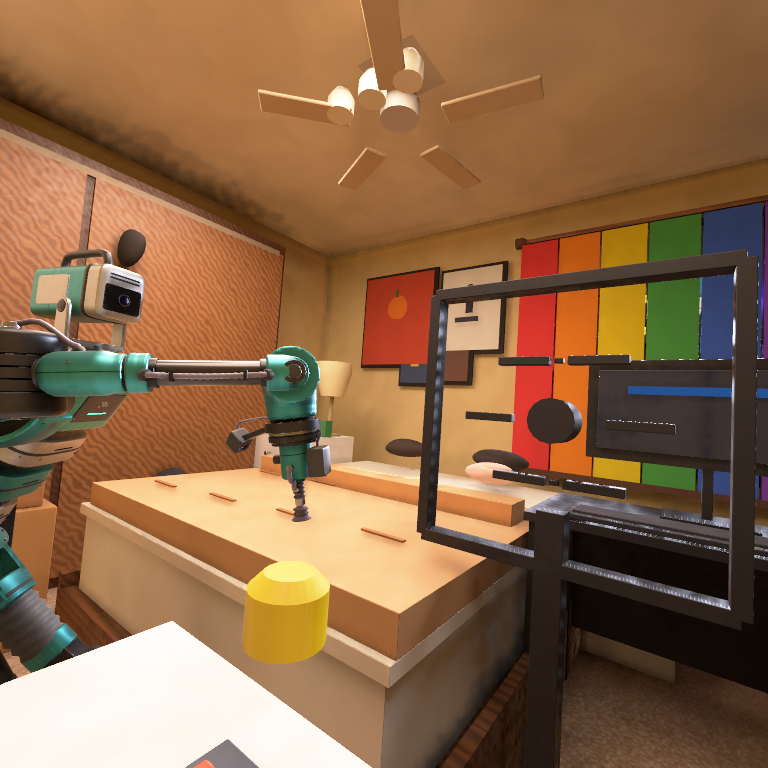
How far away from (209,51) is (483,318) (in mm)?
2256

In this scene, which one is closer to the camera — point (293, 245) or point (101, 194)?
point (101, 194)

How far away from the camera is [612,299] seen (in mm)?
2587

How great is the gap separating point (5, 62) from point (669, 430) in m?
3.144

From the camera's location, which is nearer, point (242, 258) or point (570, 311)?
point (570, 311)

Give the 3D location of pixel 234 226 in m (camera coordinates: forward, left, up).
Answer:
(2.942, 1.075, 1.133)

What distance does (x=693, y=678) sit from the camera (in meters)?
1.741

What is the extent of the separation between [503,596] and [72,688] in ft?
3.797

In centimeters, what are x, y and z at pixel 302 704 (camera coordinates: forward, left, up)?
(91.4, 18.2, -71.6)

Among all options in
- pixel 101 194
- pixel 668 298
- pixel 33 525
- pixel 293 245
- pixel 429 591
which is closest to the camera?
pixel 429 591

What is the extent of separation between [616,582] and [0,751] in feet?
3.049

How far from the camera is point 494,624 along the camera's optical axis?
1.246 meters

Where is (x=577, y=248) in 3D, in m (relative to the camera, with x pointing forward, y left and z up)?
(2.739, -1.296, 0.907)

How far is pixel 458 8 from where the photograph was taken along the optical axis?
1.569 metres

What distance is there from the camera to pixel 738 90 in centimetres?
185.5

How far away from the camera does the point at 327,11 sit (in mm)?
1617

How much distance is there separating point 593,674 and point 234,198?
144.12 inches

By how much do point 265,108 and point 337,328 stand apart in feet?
7.943

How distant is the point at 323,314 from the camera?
13.890ft

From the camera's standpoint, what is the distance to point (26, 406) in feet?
1.280

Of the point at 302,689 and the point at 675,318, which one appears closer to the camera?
the point at 302,689

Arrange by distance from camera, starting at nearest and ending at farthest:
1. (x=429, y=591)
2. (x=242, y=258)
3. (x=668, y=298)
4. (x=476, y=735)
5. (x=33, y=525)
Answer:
(x=429, y=591), (x=476, y=735), (x=33, y=525), (x=668, y=298), (x=242, y=258)

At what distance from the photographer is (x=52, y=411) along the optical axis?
412 millimetres
